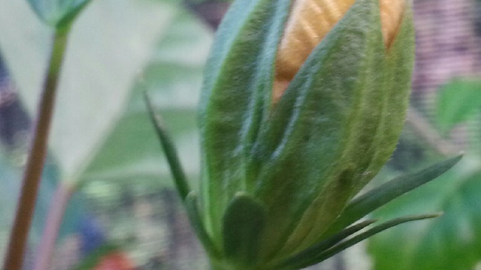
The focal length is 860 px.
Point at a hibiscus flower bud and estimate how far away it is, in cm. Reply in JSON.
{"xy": [306, 88], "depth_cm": 10.6}
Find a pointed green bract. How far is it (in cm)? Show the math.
Position in the image: (393, 191)
Edge pixels: (335, 221), (460, 156)
Size in the image = √((460 − 335)² + (221 − 156)²) = 141 px
Actual size ≈ 1.9 cm
Distance = focal length × actual size / size in the image = 860 × 1.9 / 141 = 11.6 cm
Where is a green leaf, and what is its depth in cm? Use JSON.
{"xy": [442, 234], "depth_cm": 21.2}
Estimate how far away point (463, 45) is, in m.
0.290
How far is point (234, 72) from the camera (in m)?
0.110
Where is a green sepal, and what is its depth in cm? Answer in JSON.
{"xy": [240, 86], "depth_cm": 11.1}
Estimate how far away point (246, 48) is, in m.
0.110
